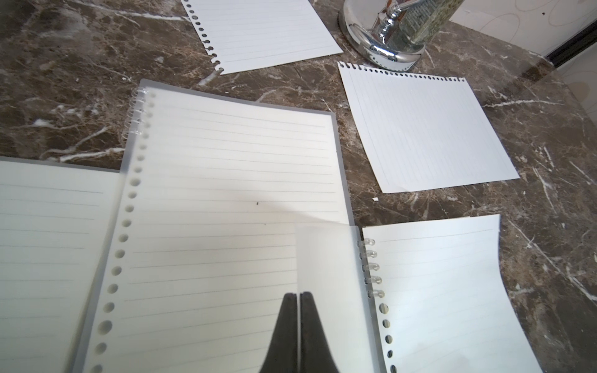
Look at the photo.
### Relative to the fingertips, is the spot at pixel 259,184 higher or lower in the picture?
higher

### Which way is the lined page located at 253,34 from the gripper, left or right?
left

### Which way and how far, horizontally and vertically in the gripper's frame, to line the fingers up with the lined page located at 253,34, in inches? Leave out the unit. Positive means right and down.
[-2.0, -5.0]

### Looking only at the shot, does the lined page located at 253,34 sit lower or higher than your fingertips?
higher

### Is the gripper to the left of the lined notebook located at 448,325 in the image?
yes

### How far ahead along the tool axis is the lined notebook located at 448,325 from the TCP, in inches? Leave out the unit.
2.0

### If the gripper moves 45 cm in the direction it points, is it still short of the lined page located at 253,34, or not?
no

